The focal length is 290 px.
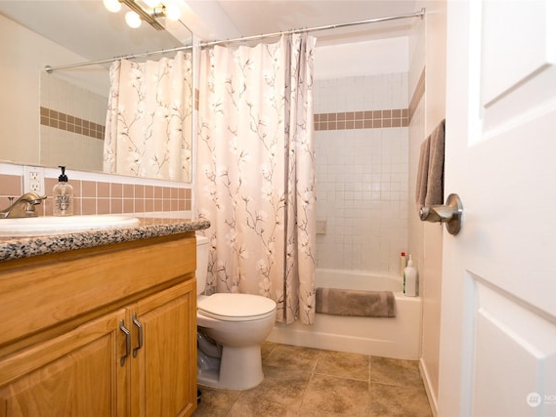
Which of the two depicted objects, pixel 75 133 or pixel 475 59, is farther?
pixel 75 133

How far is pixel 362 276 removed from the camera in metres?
2.62

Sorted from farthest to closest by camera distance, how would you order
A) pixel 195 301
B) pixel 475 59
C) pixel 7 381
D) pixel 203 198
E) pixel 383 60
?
pixel 383 60
pixel 203 198
pixel 195 301
pixel 7 381
pixel 475 59

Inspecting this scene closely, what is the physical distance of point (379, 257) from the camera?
8.63ft

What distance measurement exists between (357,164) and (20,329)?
2.50 meters

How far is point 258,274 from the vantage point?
199 centimetres

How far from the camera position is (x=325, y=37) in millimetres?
2563

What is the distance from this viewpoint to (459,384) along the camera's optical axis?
0.50 meters

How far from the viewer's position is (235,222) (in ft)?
6.67

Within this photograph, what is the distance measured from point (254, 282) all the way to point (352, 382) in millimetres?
825

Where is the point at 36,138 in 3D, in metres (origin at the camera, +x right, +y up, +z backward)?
(-0.93, 0.27, -1.16)

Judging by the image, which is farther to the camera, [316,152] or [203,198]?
[316,152]

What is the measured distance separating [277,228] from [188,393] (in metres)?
1.02

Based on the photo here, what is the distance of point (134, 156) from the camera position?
1.65 meters

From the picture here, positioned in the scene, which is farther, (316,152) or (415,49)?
(316,152)

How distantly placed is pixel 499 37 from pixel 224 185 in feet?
5.79

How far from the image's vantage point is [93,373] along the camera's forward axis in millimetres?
797

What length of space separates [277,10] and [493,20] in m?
2.16

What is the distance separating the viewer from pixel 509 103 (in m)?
0.38

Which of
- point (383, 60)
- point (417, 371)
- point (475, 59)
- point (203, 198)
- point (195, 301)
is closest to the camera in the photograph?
point (475, 59)

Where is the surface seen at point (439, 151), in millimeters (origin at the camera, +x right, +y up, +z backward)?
(653, 229, -1171)

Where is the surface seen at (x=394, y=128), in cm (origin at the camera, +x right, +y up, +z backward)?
(103, 71, -257)

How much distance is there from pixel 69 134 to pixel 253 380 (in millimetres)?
1498
